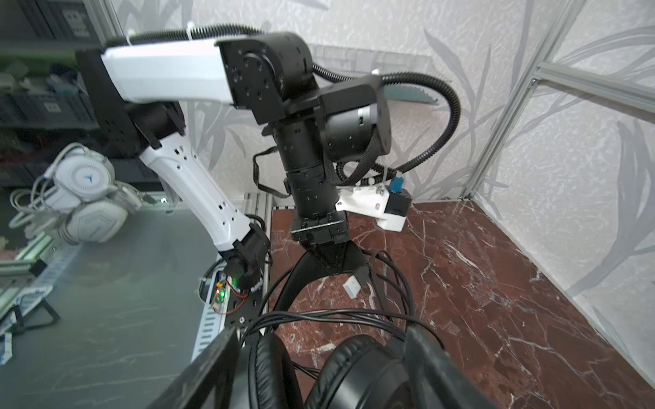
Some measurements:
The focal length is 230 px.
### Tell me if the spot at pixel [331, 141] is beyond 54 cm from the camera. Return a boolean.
false

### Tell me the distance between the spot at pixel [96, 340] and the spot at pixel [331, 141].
about 55.9 cm

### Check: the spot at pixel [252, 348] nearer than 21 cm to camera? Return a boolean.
true

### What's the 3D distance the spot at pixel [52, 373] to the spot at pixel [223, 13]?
about 70.7 cm

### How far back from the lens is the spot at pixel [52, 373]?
about 39.0 cm

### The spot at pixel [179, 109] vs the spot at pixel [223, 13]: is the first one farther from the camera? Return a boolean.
false

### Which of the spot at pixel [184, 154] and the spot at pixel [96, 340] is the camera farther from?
the spot at pixel [96, 340]

